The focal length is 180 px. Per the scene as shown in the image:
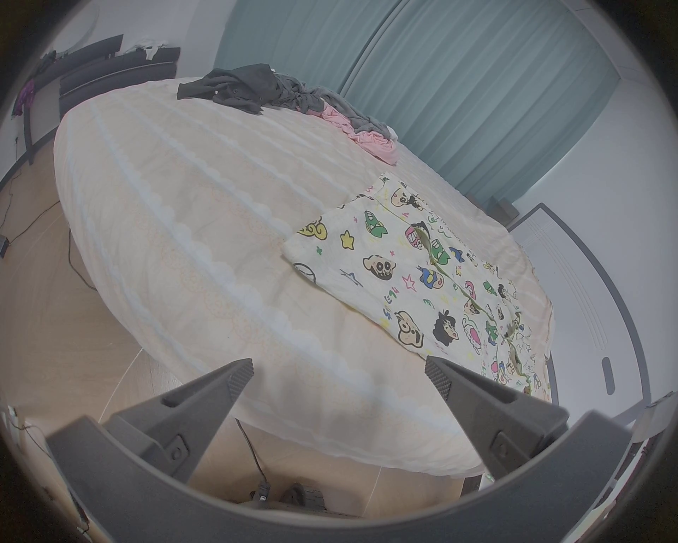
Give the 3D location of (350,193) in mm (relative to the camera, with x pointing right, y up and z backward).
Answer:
(20, 127, -284)

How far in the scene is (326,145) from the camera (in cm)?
37.2

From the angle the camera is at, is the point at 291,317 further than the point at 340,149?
No

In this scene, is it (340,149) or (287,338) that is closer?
(287,338)

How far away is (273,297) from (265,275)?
0.79 inches

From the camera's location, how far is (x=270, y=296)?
5.47 inches

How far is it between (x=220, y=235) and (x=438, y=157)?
5.507 feet

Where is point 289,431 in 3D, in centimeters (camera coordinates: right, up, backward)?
(-3.8, -12.3, -11.0)

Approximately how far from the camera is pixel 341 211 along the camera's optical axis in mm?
212

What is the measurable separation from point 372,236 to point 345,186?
12.3 cm

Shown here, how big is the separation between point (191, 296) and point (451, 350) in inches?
10.79

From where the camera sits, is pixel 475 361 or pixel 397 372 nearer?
pixel 397 372

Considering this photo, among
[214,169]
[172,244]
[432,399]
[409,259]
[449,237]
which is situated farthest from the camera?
[449,237]

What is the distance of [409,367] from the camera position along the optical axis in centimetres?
16.2

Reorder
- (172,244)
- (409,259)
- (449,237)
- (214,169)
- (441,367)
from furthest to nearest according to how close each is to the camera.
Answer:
(449,237) > (409,259) > (214,169) > (172,244) > (441,367)

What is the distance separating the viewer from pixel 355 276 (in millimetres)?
189

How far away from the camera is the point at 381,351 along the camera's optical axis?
6.23 inches

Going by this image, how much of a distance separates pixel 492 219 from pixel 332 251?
1.077 m

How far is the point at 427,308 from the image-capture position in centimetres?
21.5

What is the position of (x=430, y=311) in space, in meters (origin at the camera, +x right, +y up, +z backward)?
(0.117, -0.051, -0.215)

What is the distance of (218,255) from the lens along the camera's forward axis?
0.440 feet

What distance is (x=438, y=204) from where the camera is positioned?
54.2 centimetres

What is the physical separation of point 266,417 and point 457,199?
1138 mm
